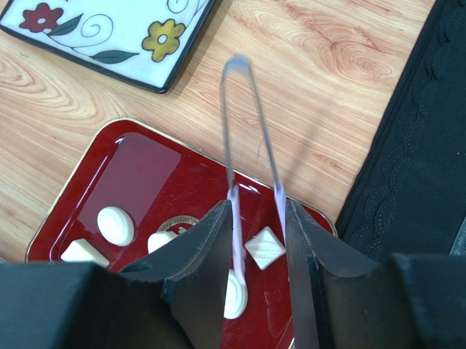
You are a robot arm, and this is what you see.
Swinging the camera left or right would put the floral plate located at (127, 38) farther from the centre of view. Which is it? Right
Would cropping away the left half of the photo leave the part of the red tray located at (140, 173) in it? No
